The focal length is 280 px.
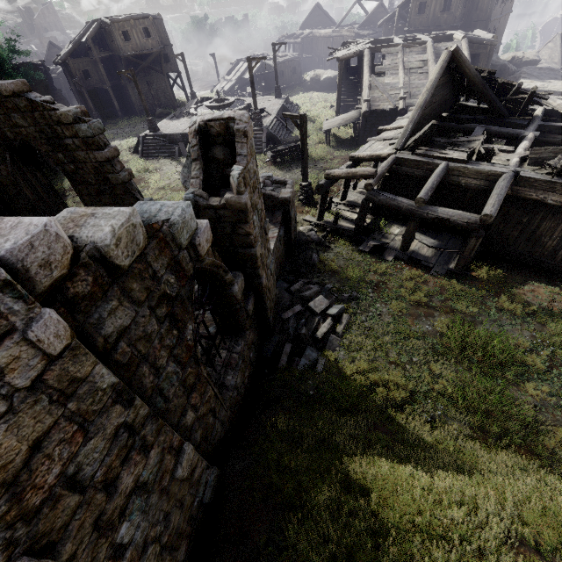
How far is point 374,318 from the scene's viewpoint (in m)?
9.61

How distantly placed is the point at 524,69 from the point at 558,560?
4013cm

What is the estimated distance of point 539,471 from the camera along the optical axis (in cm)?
570

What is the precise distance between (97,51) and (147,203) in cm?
4218

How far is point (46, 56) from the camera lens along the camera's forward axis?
48750 millimetres

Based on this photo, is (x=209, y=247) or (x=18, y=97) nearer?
(x=209, y=247)

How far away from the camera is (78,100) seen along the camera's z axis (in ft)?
124

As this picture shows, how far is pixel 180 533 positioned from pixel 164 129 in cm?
3053

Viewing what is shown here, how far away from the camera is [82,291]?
2.42 m

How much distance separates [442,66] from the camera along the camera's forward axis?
1295cm

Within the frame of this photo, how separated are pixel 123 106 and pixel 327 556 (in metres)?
51.1

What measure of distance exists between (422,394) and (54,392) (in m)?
7.89

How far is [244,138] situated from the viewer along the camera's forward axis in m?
5.59

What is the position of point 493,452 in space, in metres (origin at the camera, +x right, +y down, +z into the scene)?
(4.63, 3.75, 6.14)

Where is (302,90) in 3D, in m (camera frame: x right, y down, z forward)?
(3.05, -27.08, 39.84)

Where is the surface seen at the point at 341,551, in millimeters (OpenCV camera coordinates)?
(735, 3312, 3436)

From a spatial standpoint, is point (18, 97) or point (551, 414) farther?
point (18, 97)

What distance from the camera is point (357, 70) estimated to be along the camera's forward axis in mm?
27422

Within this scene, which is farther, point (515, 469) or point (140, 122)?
point (140, 122)

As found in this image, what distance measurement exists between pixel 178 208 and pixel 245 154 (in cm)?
245

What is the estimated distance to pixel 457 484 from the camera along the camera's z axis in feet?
13.8

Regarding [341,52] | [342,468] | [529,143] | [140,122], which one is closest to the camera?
[342,468]

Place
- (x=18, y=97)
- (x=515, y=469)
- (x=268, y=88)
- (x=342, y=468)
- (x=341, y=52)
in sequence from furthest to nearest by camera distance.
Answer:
(x=268, y=88) > (x=341, y=52) > (x=18, y=97) > (x=515, y=469) > (x=342, y=468)
